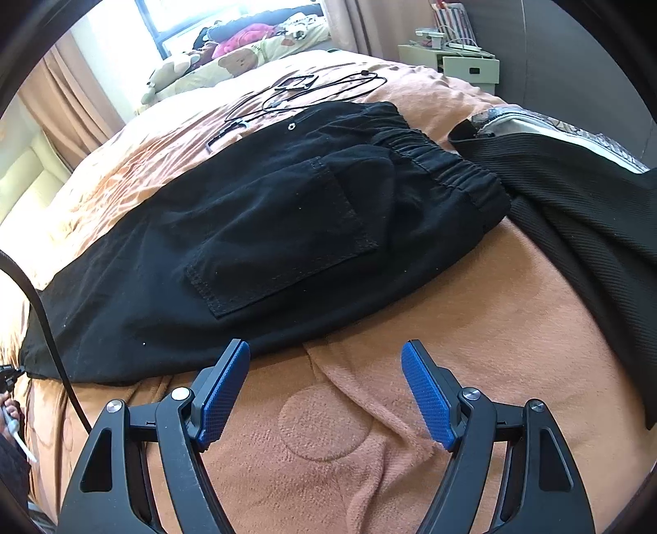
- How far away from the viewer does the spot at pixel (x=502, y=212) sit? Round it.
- 7 in.
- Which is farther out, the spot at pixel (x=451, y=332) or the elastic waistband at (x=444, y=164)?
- The elastic waistband at (x=444, y=164).
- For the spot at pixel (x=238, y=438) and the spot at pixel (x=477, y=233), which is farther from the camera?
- The spot at pixel (x=477, y=233).
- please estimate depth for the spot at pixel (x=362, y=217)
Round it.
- 7 in.
